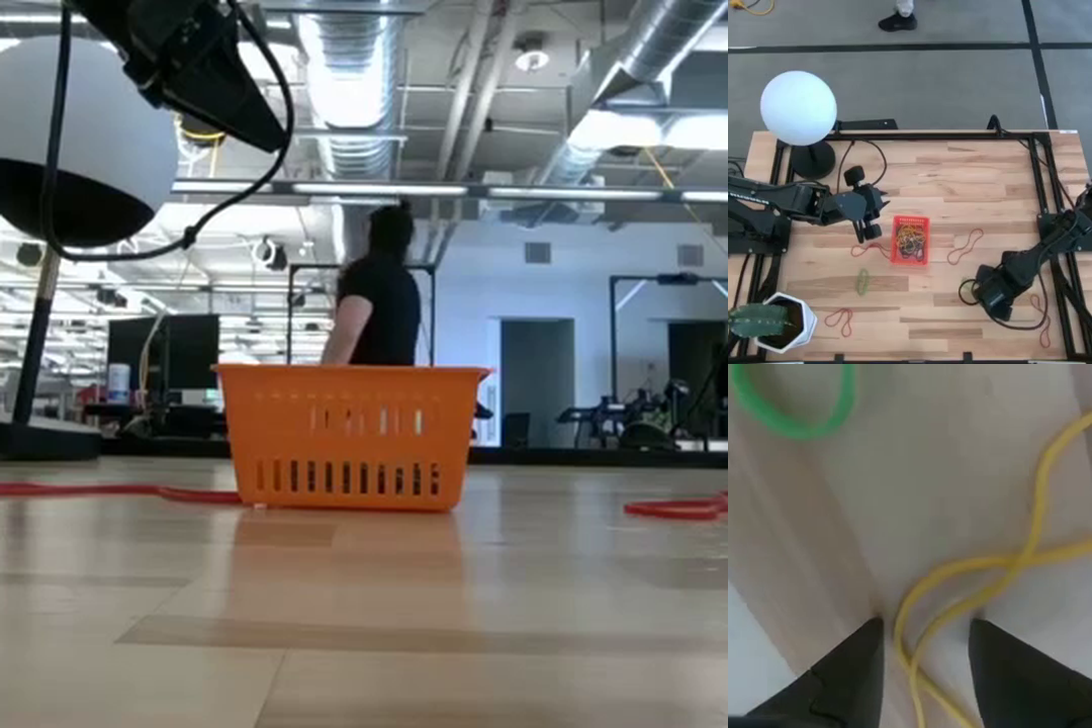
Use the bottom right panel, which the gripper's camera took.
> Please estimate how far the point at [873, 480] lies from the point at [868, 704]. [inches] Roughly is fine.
2 inches
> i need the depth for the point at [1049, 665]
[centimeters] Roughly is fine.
8 centimeters
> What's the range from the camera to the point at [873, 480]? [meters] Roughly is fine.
0.09 meters
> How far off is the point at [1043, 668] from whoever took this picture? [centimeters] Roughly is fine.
8 centimeters
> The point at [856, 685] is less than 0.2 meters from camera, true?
yes
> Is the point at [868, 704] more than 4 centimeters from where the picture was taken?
yes
